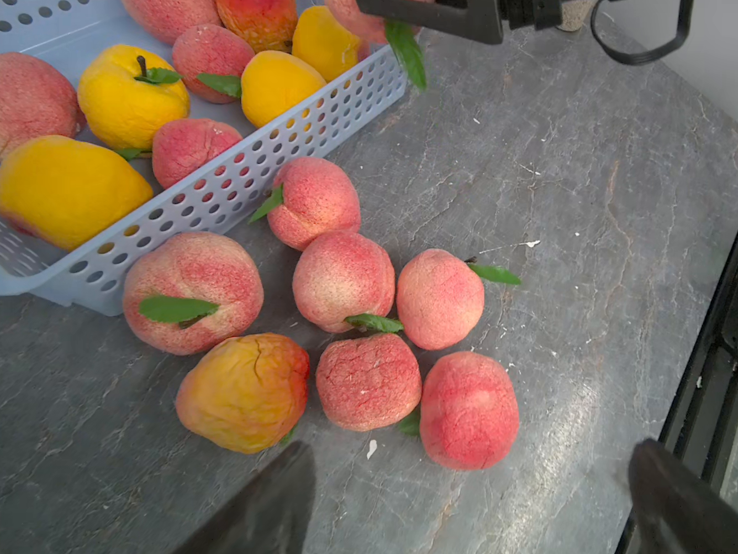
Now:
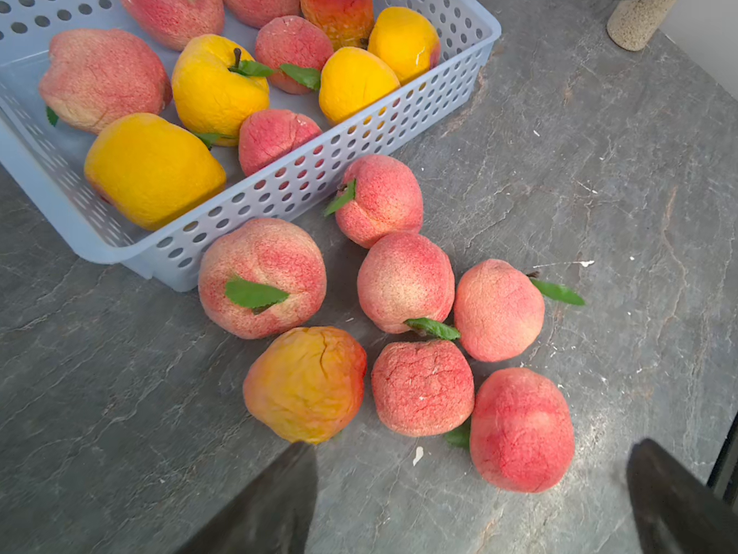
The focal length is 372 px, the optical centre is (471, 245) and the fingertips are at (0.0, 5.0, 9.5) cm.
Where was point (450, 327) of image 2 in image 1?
[392, 319]
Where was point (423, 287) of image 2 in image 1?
[356, 284]
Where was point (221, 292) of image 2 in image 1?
[141, 310]
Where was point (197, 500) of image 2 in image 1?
[144, 520]
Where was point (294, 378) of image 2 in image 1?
[226, 388]
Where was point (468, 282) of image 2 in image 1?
[406, 274]
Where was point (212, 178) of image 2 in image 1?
[139, 193]
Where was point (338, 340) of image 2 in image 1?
[274, 345]
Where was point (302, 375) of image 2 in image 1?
[235, 384]
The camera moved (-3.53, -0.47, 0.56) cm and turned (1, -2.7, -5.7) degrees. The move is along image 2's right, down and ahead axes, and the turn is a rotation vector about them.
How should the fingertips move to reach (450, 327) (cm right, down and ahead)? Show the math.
Same point in image 1: (392, 319)
Lens distortion: small
With the camera's turn undone = (392, 319) rotated by (-1, 2.7, 5.7) degrees = (403, 318)
Parallax in x = 403 - 450 = -47 px
Pixels from centre = 403 - 471 = -68 px
Depth = (focal length * move right - pixels from centre * move ahead) / parallax = (372 * (-3.53) - (-68) * 0.56) / (-47) = (-1313.16 - (-38.08)) / (-47) = -1275.08 / (-47) = 27.1 cm
Right of the camera ~ -1.5 cm
Down from the camera ~ 5.5 cm
From the fingertips = (right, down, depth) - fingertips = (-1.5, 5.5, 27.1) - (0.0, 5.0, 9.5) = (-1.5, 0.5, 17.6) cm
Between the fingers? no
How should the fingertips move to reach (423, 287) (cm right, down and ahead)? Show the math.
Same point in image 1: (356, 284)
Lens distortion: small
With the camera's turn undone = (356, 284) rotated by (-1, 2.7, 5.7) degrees = (371, 279)
Parallax in x = 371 - 423 = -52 px
Pixels from centre = 371 - 471 = -100 px
Depth = (focal length * move right - pixels from centre * move ahead) / parallax = (372 * (-3.53) - (-100) * 0.56) / (-52) = (-1313.16 - (-56)) / (-52) = -1257.16 / (-52) = 24.2 cm
Right of the camera = (x - centre x) * depth / focal length = (423 - 471) * 24.2 / 372 = -3.1 cm
Down from the camera = (y - centre y) * depth / focal length = (287 - 245) * 24.2 / 372 = 2.7 cm
From the fingertips = (right, down, depth) - fingertips = (-3.1, 2.7, 24.2) - (0.0, 5.0, 9.5) = (-3.1, -2.3, 14.7) cm
Between the fingers? no
